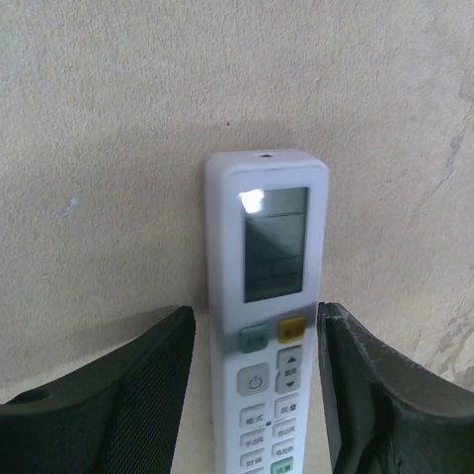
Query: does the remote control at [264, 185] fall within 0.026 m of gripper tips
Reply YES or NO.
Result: NO.
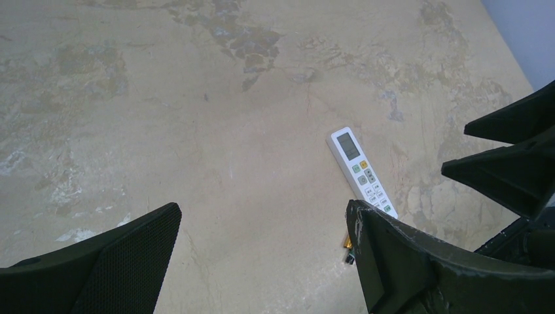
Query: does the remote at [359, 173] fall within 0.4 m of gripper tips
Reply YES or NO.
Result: YES.
